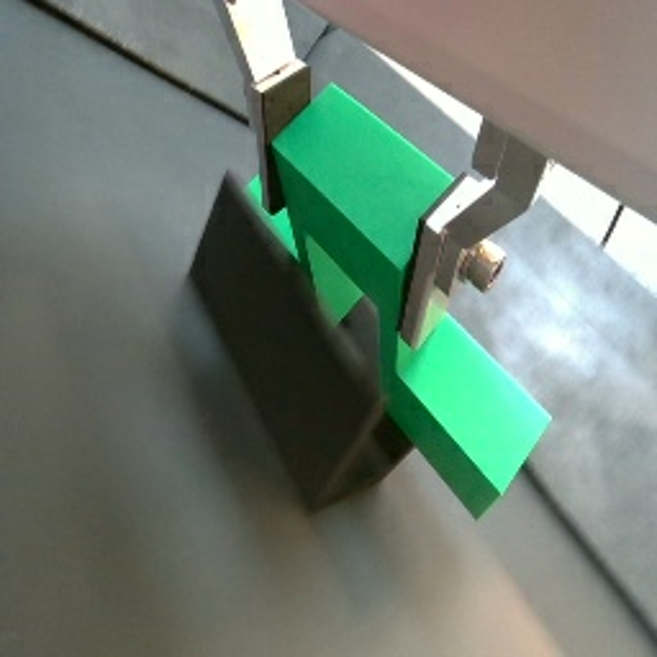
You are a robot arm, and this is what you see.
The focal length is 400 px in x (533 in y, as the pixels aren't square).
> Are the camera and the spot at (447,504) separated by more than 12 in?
no
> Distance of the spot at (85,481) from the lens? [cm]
roughly 11.6 cm
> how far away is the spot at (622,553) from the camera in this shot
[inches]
roughly 11.3 in
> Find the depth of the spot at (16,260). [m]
roughly 0.153 m
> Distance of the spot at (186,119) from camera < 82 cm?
yes
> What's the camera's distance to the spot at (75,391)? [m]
roughly 0.133 m
